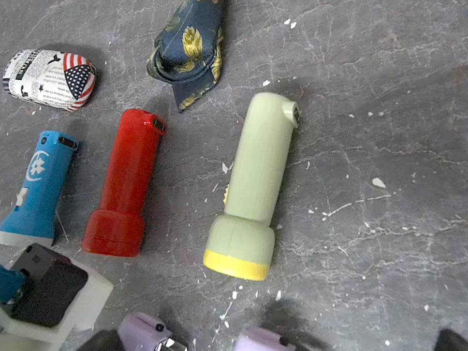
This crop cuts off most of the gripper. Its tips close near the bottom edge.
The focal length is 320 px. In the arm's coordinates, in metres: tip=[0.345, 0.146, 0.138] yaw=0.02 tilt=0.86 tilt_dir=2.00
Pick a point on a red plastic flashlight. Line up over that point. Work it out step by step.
Red plastic flashlight: at (116, 223)
Where the gripper would land: (366, 306)
Gap right in the picture ≈ -0.191 m
Gap up in the picture ≈ 0.052 m
Picture right, in the arm's axes = (cos(yaw), sin(yaw)) = (cos(0.02), sin(0.02)) = (1.000, 0.020)
Picture up, in the arm's axes = (-sin(yaw), cos(yaw)) = (-0.020, 1.000)
Move = gap right × picture right + gap up × picture up = -0.191 × (1.000, 0.020) + 0.052 × (-0.020, 1.000) = (-0.192, 0.048) m
New position = tip + move = (0.345, 0.146) + (-0.192, 0.048) = (0.153, 0.194) m
Length of the move = √((-0.192)² + 0.048²) = 0.198 m
Lined up before the move (within 0.02 m)? 0.198 ≥ 0.02, so no
